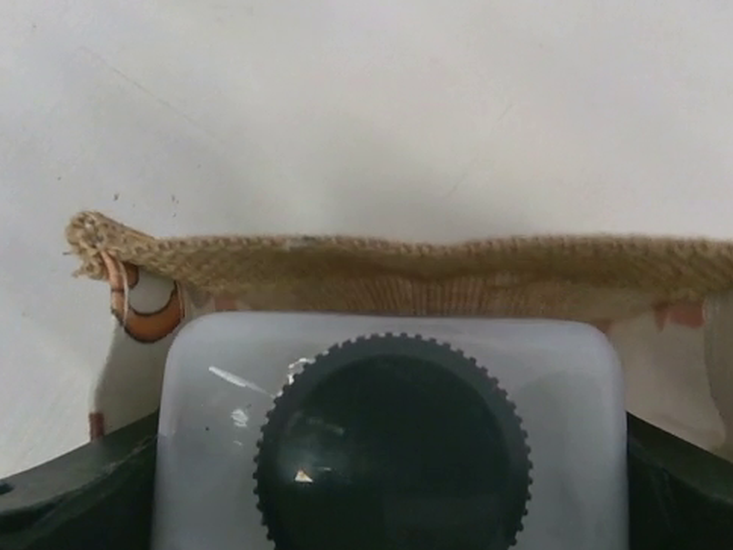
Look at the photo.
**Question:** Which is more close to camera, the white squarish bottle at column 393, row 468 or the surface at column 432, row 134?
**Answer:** white squarish bottle at column 393, row 468

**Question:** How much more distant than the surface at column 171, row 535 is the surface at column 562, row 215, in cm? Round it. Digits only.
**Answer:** 17

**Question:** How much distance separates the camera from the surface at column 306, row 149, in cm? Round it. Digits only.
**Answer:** 27

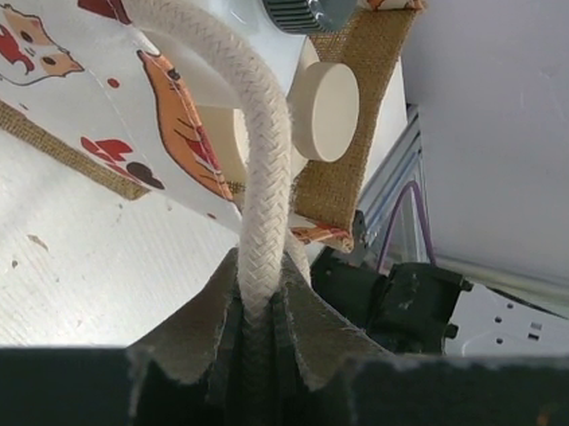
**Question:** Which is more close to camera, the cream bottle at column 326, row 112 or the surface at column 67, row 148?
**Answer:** cream bottle at column 326, row 112

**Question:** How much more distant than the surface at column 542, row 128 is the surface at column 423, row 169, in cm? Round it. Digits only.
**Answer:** 14

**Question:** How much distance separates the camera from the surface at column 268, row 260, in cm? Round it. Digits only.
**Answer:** 10

